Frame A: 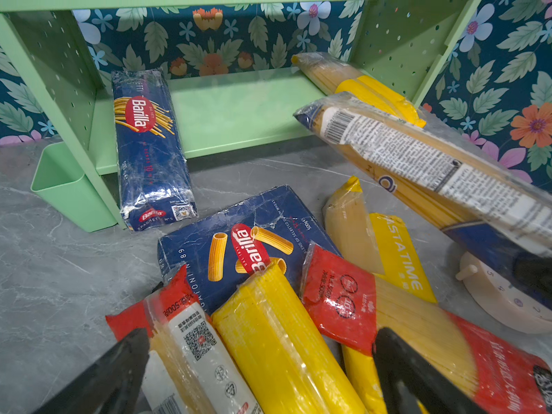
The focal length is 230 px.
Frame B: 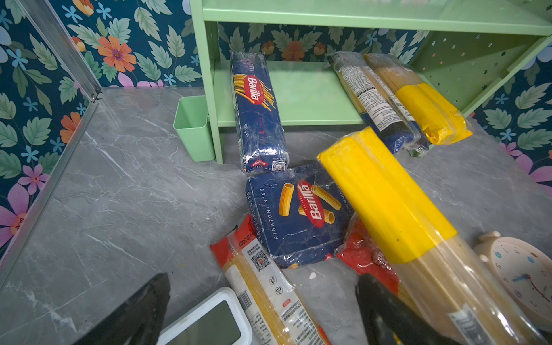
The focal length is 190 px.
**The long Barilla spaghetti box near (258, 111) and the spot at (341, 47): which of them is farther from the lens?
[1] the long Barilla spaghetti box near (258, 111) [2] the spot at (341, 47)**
[2]

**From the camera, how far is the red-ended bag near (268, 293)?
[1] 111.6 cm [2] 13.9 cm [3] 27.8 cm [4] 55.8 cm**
[3]

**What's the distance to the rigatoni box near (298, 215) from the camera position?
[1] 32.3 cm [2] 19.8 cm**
[1]

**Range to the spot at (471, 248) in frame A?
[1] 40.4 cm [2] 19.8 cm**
[2]

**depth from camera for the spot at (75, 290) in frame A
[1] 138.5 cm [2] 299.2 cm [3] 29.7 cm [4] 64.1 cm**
[3]

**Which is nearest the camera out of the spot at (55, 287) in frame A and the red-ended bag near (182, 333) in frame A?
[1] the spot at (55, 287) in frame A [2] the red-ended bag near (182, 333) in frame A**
[2]

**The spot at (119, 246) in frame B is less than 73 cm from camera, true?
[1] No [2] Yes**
[2]

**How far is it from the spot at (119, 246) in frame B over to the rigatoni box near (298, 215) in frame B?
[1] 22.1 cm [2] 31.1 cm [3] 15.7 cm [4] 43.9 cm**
[2]

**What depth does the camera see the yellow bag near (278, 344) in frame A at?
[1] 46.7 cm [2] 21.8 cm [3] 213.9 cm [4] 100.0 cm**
[2]

